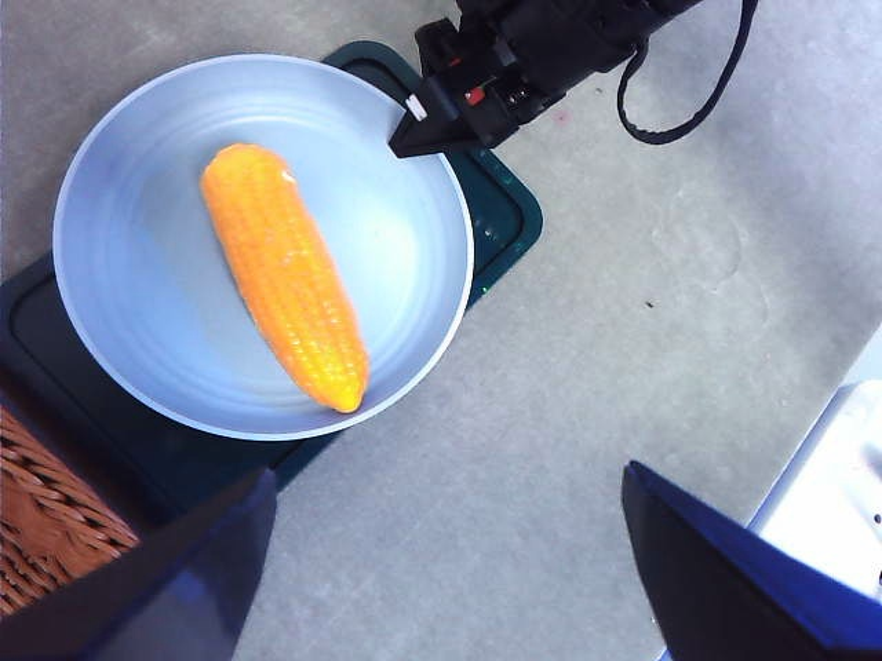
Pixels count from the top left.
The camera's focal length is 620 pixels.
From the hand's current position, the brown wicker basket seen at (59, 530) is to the left.
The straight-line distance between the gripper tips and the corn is 199 millimeters.
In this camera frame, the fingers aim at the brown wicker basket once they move down.
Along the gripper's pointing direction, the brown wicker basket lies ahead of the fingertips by 100 millimeters.
